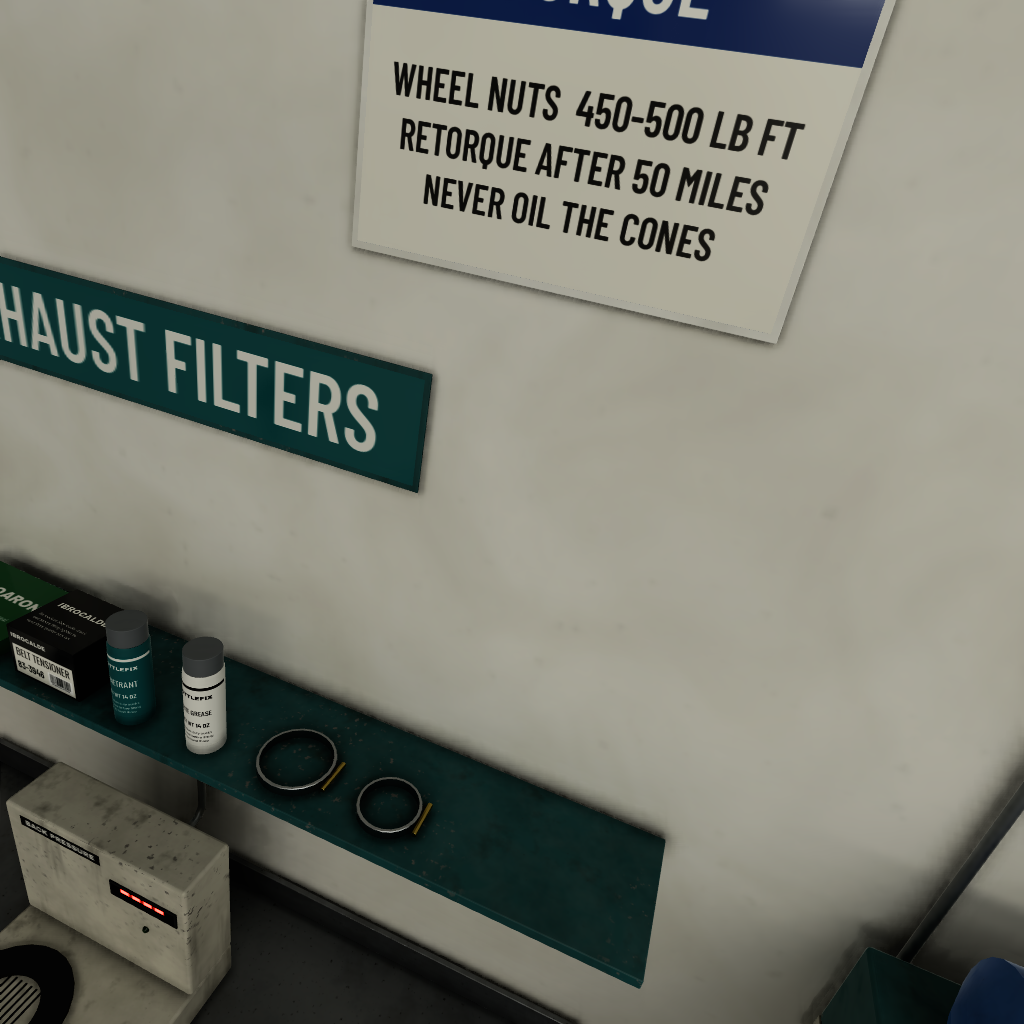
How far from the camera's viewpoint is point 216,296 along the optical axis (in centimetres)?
106.0

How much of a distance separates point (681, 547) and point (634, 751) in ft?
1.288

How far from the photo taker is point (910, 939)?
1.040 meters

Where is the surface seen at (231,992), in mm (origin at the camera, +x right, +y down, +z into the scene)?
(-615, 1054, 1438)

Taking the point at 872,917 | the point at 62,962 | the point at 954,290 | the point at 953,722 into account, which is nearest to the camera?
the point at 954,290

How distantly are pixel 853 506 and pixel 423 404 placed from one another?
61.7cm

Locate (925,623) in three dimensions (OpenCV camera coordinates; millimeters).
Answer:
(552, 149, 876)

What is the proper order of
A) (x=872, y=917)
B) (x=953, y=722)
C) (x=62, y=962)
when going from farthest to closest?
(x=62, y=962)
(x=872, y=917)
(x=953, y=722)

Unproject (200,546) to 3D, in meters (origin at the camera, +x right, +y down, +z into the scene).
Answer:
(-0.610, 0.068, 1.283)

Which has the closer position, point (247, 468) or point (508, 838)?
point (508, 838)

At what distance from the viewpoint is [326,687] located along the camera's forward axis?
1.310 metres

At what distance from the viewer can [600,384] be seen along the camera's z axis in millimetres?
904

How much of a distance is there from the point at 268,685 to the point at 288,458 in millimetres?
487

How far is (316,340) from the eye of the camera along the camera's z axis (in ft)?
3.372

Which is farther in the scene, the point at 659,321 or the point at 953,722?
the point at 953,722

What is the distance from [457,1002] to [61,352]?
1.606 meters

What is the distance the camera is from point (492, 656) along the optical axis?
1.141 metres

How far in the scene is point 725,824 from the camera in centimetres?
110.6

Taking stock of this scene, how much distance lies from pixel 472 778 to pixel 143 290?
1.023 m

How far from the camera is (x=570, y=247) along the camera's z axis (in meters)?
0.844

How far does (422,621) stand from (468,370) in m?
0.461

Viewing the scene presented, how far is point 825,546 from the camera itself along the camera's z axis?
882 mm

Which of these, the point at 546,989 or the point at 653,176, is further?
the point at 546,989
